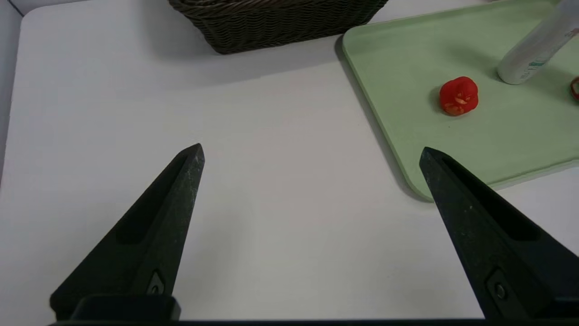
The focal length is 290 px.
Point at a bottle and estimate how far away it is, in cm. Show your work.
Location: (538, 45)
Endpoints: (531, 30), (554, 55)
Size in pixels = √((554 - 531)² + (55 - 30)²) = 34 px
Actual size ≈ 3.9 cm
Depth = focal length × actual size / size in pixels = 290 × 3.9 / 34 = 33.3 cm
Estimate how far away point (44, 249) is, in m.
0.287
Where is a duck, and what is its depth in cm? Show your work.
Location: (458, 95)
Endpoints: (452, 79), (465, 114)
Size in pixels = √((465 - 452)² + (114 - 79)²) = 37 px
Actual size ≈ 4.5 cm
Depth = focal length × actual size / size in pixels = 290 × 4.5 / 37 = 35.3 cm
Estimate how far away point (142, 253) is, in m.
0.071
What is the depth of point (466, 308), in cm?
27.5
